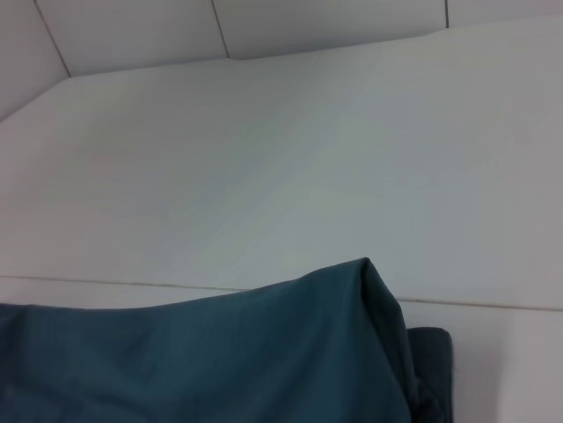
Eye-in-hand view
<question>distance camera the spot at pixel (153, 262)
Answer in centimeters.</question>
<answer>Close to 52.1 cm.</answer>
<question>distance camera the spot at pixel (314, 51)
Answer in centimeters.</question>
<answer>Close to 92.6 cm.</answer>
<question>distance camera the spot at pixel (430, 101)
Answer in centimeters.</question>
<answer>Close to 66.1 cm.</answer>
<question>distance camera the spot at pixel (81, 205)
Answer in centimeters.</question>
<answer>Close to 65.7 cm.</answer>
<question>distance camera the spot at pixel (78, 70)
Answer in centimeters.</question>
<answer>Close to 115.3 cm.</answer>
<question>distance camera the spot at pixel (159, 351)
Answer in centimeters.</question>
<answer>Close to 41.7 cm.</answer>
